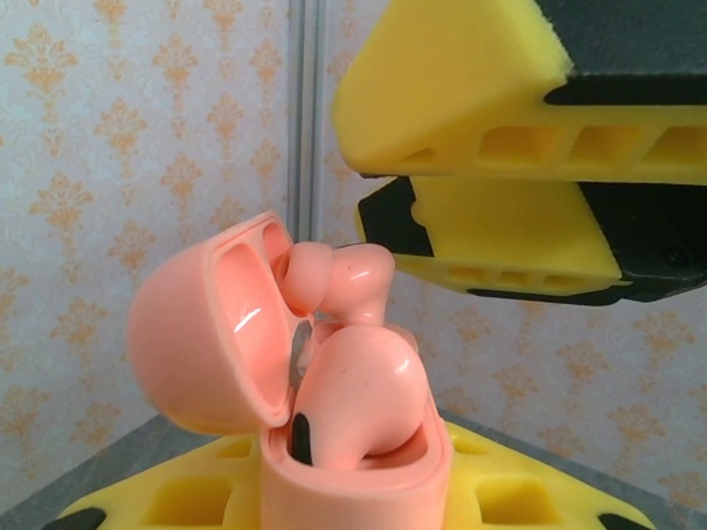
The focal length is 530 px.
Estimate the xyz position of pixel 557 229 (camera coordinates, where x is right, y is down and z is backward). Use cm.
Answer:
(4.9, -0.9, -12.7)

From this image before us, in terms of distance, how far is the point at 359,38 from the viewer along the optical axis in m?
0.66

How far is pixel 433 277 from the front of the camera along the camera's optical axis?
138 millimetres

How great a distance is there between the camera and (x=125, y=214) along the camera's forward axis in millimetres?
538

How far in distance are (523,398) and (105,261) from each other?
53.4 cm

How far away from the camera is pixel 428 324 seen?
29.18 inches

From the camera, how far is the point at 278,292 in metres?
0.08

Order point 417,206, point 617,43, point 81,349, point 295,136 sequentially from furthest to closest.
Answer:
point 295,136 > point 81,349 > point 417,206 > point 617,43

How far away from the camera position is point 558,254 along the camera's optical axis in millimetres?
125

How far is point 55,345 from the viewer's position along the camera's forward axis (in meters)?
0.51

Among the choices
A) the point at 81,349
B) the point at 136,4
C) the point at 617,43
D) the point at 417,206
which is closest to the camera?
the point at 617,43

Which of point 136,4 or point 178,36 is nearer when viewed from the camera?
point 136,4

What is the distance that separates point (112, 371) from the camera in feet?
1.87

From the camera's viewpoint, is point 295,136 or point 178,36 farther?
point 295,136

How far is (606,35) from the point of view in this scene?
0.06 m

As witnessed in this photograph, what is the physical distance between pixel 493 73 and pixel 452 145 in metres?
0.01

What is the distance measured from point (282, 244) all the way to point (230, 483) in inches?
1.44

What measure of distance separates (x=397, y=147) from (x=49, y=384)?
1.778 feet

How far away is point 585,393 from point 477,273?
1.956 feet

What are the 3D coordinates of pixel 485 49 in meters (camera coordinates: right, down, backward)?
(0.017, -0.028, -0.068)

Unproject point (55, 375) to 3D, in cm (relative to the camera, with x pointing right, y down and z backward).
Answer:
(-29.3, 10.9, -51.2)

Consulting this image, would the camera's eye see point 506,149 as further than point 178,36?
No

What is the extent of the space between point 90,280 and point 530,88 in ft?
1.77
